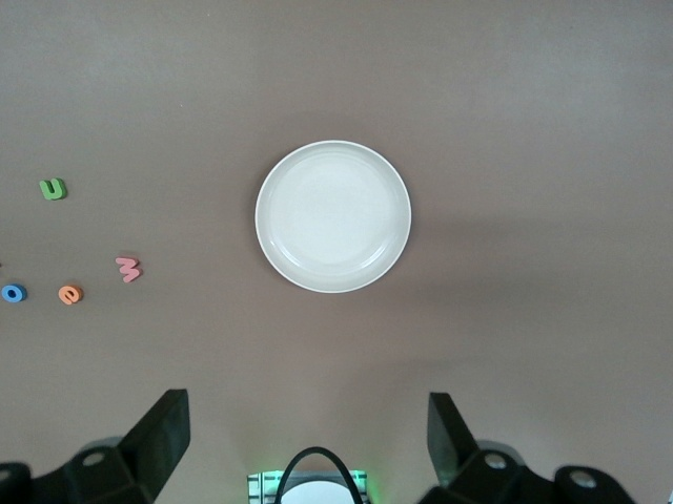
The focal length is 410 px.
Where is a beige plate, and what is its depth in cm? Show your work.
Position in the image: (333, 214)
Endpoints: (255, 217), (411, 217)
Size in pixels = 411 - 255 = 156 px
True size ≈ 20.0 cm
Distance = focal length · true size / size in pixels = 410 · 20.0 / 156 = 52.6 cm
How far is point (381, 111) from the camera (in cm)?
50.5
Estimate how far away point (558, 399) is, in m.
0.66
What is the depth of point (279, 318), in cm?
58.1
